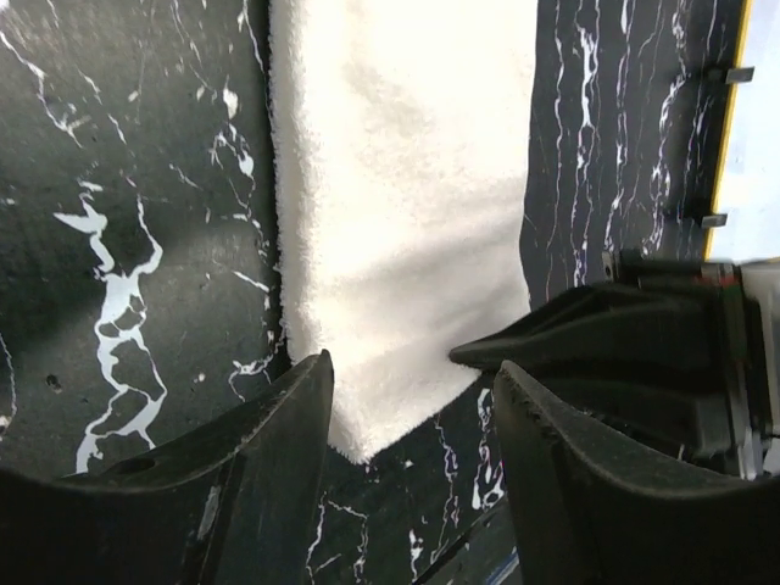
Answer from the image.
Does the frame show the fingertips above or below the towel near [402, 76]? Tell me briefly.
The fingertips appear below the towel near [402, 76] in the frame.
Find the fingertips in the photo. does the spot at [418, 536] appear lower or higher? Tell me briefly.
The spot at [418, 536] is lower in the photo.
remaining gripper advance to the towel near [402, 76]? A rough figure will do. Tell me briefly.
Around 0.13 metres forward.
